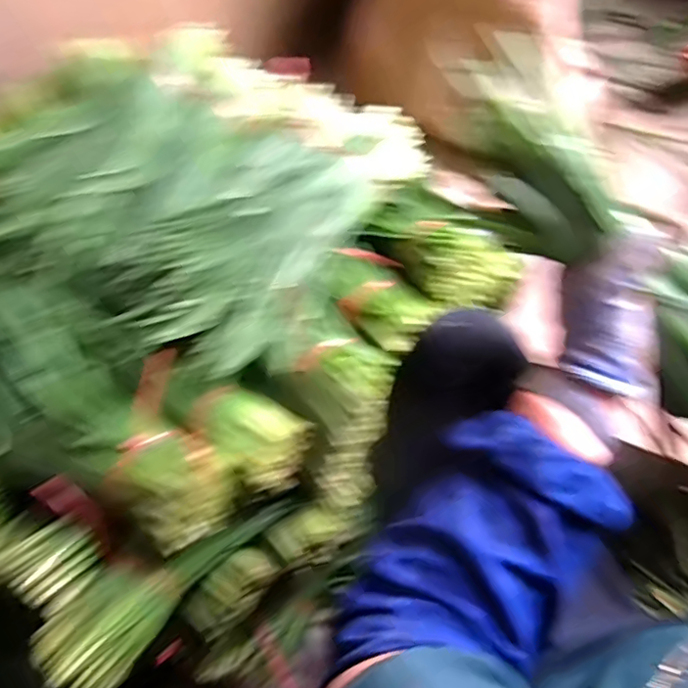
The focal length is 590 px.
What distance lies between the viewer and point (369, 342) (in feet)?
2.358

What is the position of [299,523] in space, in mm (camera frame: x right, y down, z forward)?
(-50, 219, 722)

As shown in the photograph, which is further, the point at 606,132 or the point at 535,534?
the point at 606,132

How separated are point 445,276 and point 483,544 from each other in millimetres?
444

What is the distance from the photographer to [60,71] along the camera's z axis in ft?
2.977

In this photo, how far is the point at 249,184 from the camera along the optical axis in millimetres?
810

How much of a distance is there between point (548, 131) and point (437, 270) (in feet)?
1.249

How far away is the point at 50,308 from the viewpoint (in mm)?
753

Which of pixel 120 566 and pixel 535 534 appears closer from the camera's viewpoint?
pixel 535 534

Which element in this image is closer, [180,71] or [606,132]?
[180,71]

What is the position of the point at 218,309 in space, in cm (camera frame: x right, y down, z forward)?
(-13.3, -3.6, 66.9)

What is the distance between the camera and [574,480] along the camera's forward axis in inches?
14.01

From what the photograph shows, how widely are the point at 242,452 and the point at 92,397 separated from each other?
0.607 ft

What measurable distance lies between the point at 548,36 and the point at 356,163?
55.9 centimetres

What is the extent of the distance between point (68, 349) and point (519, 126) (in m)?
0.578

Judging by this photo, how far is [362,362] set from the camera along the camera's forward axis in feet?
2.137

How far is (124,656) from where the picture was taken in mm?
620

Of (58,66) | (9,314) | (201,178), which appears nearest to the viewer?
(9,314)

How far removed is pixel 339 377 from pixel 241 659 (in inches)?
15.67

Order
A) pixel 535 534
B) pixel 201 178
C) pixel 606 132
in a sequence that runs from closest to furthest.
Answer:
1. pixel 535 534
2. pixel 201 178
3. pixel 606 132

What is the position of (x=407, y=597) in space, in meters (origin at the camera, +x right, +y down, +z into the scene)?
(0.039, 0.150, 0.344)

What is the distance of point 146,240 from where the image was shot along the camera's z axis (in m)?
0.736

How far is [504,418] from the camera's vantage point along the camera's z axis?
14.65 inches
